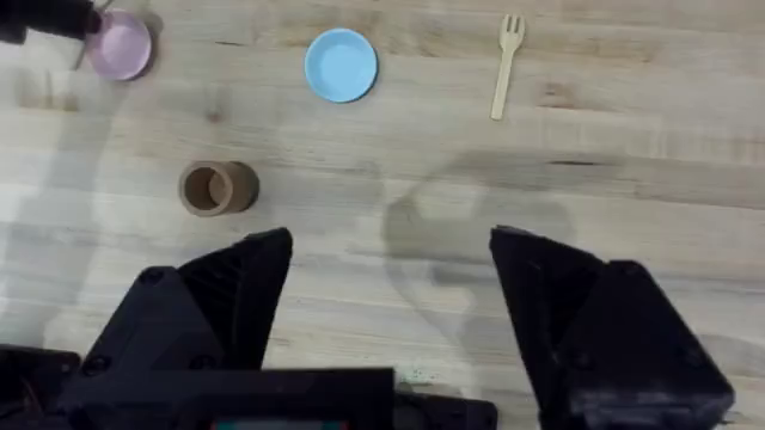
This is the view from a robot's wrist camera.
How far should the jaws open to grab the light-blue plate at x=341, y=57? Tell me briefly. 79 mm, roughly.
how far the pink plate at x=117, y=48 from the light-blue plate at x=341, y=57
Tell me briefly. Around 257 mm, point to point.
Estimate the camera's range to the fork. Tell me briefly. The depth is 470 mm.
